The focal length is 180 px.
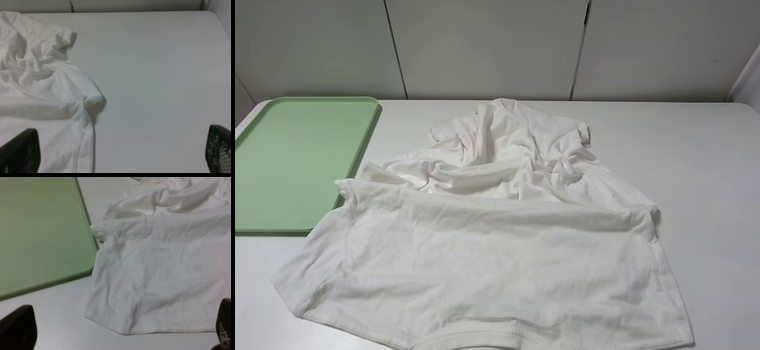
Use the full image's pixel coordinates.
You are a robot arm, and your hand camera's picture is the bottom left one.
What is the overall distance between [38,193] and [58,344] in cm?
39.6

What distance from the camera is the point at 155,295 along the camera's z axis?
33.3 centimetres

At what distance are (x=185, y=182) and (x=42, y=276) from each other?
405mm

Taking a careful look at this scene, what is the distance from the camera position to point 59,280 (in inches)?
14.61

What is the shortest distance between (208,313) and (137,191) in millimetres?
330

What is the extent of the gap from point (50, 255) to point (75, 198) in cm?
17.8

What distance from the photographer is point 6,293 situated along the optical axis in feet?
1.188

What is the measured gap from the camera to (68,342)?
300 millimetres

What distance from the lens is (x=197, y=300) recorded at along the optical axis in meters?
0.323

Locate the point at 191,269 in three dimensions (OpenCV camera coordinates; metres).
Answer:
(0.153, 0.028, 0.359)

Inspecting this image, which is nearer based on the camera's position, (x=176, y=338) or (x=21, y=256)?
(x=176, y=338)

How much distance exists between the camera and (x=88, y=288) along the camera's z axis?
35.5cm

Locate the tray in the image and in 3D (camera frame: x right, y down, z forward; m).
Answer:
(39, 231), at (-0.179, -0.058, 0.428)

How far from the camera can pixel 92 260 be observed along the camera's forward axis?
0.384 m

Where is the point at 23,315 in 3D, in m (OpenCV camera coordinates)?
(-0.045, 0.030, 0.089)

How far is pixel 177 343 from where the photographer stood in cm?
28.5
